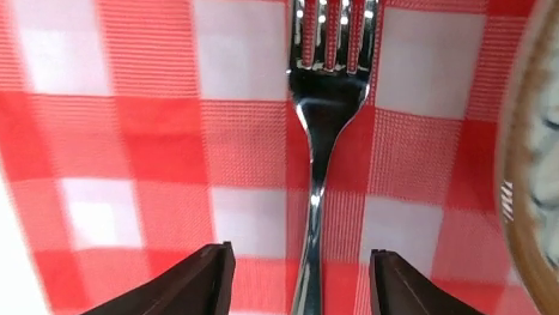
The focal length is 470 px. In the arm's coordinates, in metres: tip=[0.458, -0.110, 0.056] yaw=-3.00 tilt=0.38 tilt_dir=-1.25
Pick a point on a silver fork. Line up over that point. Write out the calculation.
Silver fork: pixel (315, 214)
Where the gripper would land: (306, 214)
Offset right in the picture ~ 0.003 m
Offset up in the picture ~ 0.000 m
Picture right, in the arm's axes = (cos(yaw), sin(yaw)) = (cos(-3.00), sin(-3.00)) = (-0.990, -0.141)
Picture up, in the arm's axes = (-sin(yaw), cos(yaw)) = (0.141, -0.990)
Move = offset right * picture right + offset up * picture up = 0.003 * (-0.990, -0.141) + 0.000 * (0.141, -0.990) = (-0.003, 0.000) m
Target = tip + move = (0.458, -0.110) + (-0.003, 0.000) = (0.455, -0.110) m
Distance to move = sqrt((-0.003)**2 + 0.000**2) = 0.003 m
Already lined up (within 0.02 m)? 0.003 < 0.02, so yes
